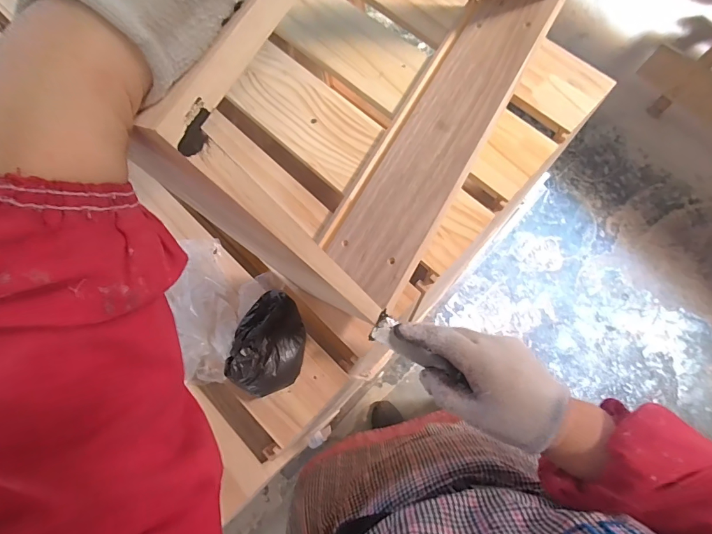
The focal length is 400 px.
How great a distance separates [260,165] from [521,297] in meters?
1.193

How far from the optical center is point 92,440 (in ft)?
0.506

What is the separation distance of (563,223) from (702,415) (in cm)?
78.1

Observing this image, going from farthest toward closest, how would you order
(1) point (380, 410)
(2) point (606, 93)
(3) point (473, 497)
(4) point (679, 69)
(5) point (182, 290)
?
(4) point (679, 69)
(1) point (380, 410)
(2) point (606, 93)
(5) point (182, 290)
(3) point (473, 497)

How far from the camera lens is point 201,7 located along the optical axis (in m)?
0.159

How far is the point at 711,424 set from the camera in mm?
1330

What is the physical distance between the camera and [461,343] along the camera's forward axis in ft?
1.053

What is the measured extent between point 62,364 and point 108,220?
57 millimetres

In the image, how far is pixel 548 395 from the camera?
1.030 feet

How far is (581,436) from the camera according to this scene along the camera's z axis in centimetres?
30.4

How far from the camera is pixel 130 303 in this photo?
0.157 meters

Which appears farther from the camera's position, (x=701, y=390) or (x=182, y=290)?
(x=701, y=390)

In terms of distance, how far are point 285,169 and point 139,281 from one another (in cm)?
34.0

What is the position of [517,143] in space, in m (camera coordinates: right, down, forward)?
(0.191, -0.146, 0.469)

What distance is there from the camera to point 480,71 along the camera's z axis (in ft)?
1.458

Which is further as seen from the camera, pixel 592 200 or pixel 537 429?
pixel 592 200

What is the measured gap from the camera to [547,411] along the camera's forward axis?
0.305 metres

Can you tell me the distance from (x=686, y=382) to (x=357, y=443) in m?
1.293

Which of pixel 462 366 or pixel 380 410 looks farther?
pixel 380 410

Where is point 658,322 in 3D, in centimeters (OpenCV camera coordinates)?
(107.0, 19.5, 140.6)

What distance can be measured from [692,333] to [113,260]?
1.813 m

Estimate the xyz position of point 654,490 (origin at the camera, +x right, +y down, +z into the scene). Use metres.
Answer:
(0.197, 0.148, 0.262)

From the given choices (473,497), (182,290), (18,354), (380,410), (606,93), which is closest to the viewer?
(18,354)
